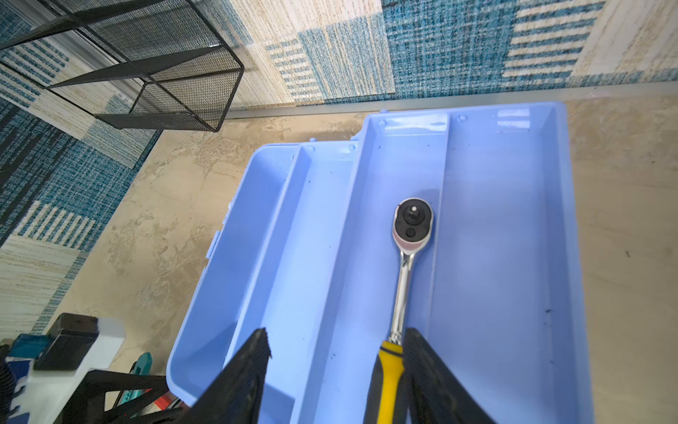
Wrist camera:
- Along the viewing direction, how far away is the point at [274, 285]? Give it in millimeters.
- Around 227 mm.
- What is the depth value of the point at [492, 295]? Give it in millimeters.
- Approximately 133 mm.
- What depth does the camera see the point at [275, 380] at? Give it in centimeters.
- It's about 19.4 cm away.
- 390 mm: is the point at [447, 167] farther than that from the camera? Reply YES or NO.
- NO
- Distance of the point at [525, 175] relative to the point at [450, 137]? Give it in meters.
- roughly 0.052 m
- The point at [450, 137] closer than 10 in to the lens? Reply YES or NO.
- YES
